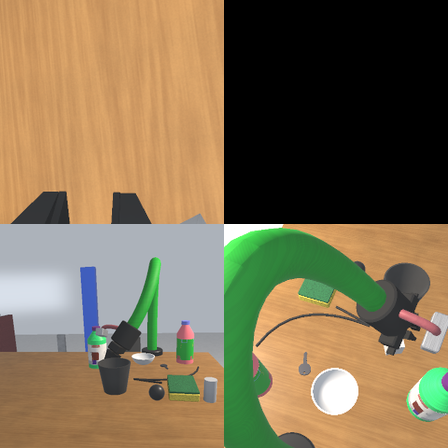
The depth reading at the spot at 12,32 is 6.2 in.
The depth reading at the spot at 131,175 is 5.1 in.
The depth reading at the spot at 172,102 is 5.0 in.
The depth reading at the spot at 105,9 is 5.6 in.
